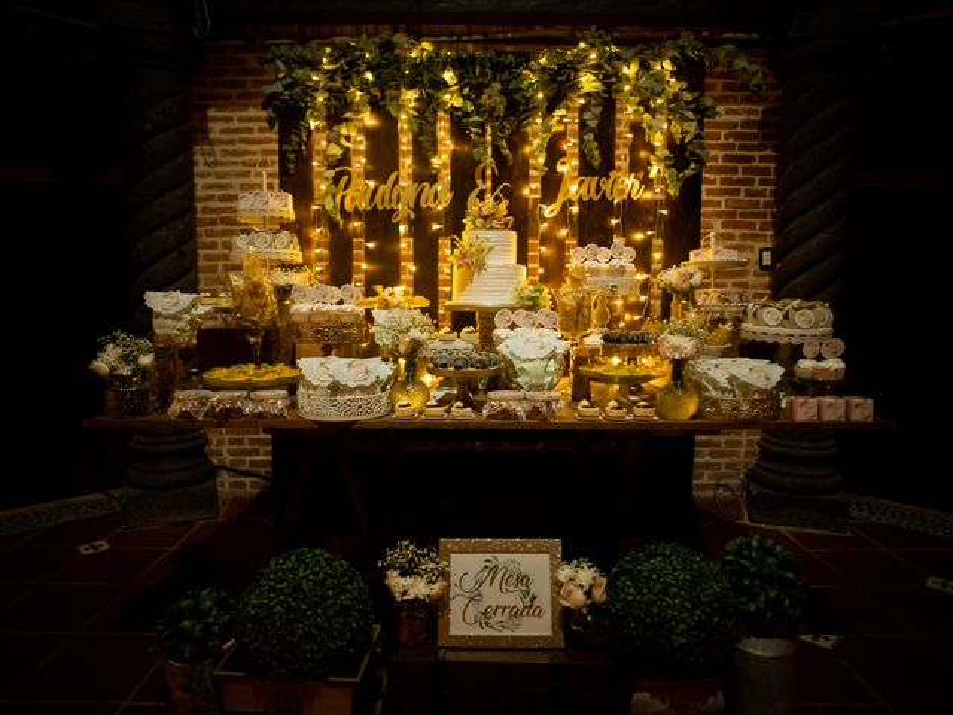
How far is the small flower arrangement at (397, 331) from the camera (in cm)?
381.2
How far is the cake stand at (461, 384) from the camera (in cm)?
355.5
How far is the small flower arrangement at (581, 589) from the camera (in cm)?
295.3
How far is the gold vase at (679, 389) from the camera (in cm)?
343.0
